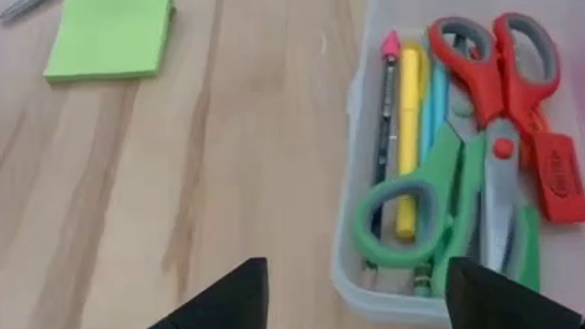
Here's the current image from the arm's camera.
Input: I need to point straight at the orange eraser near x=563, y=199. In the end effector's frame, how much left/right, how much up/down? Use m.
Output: right: 0.109 m and down: 0.025 m
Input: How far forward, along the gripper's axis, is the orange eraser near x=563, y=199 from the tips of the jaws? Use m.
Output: approximately 0.111 m
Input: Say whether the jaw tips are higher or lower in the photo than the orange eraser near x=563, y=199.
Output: lower
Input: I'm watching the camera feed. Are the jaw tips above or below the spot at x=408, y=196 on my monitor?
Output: below
